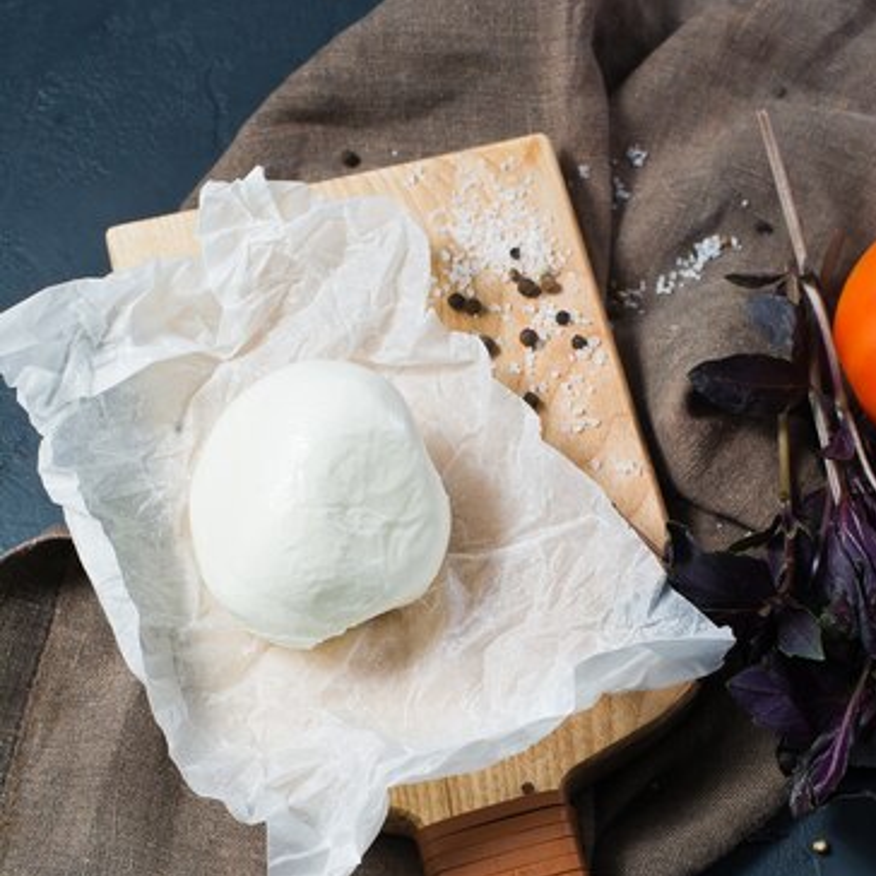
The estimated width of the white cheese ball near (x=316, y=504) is 0.078 m.
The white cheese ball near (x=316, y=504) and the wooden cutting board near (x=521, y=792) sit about 0.108 m from each other.
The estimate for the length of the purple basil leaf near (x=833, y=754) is 0.044 m.
